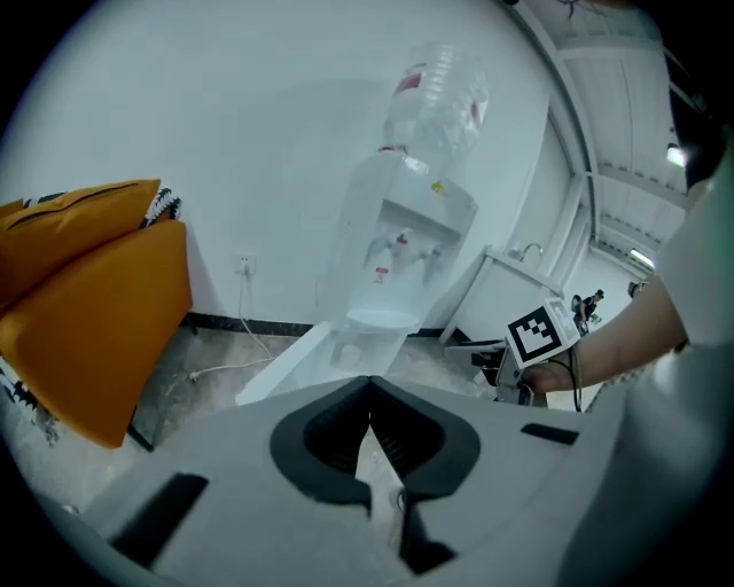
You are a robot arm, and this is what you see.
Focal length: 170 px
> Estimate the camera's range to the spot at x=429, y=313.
116.0cm
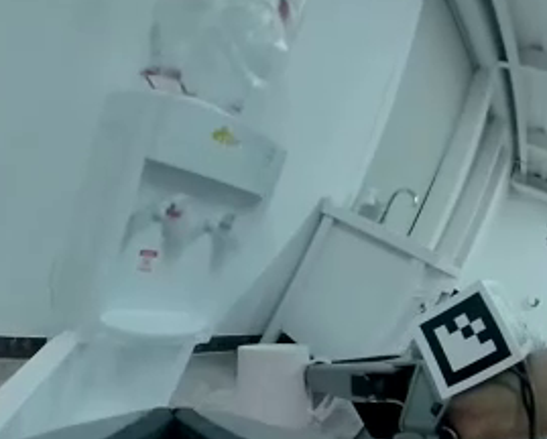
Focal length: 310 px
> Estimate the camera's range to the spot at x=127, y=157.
40.8cm
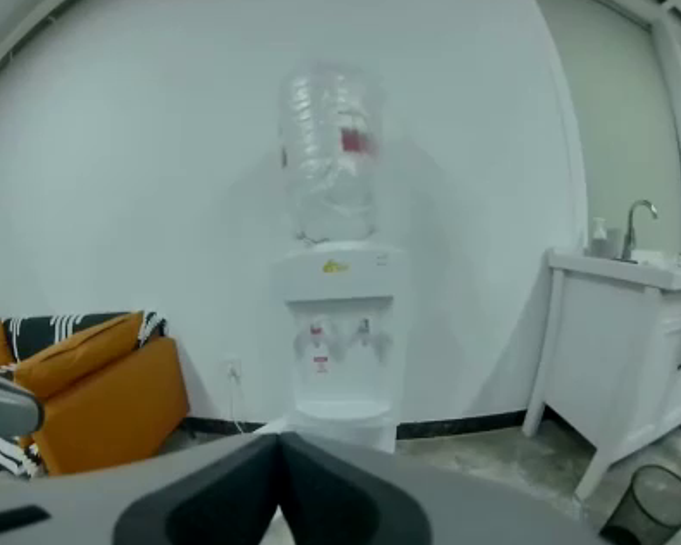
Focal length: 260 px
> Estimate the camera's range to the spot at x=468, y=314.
99.2cm
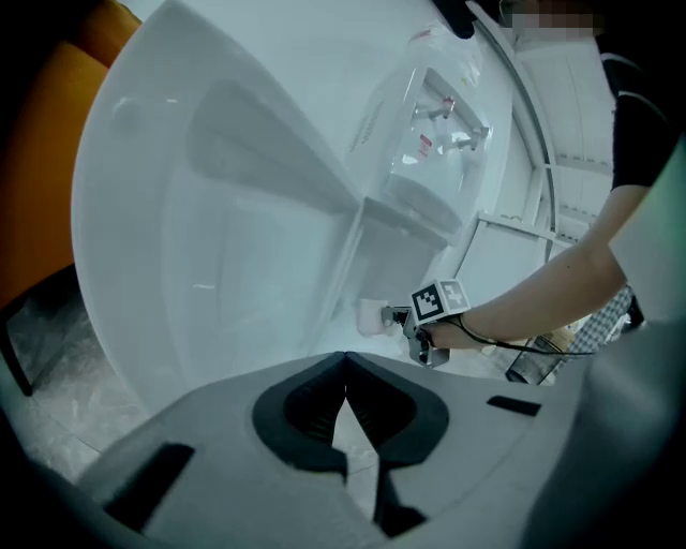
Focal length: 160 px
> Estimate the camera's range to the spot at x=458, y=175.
31.5cm
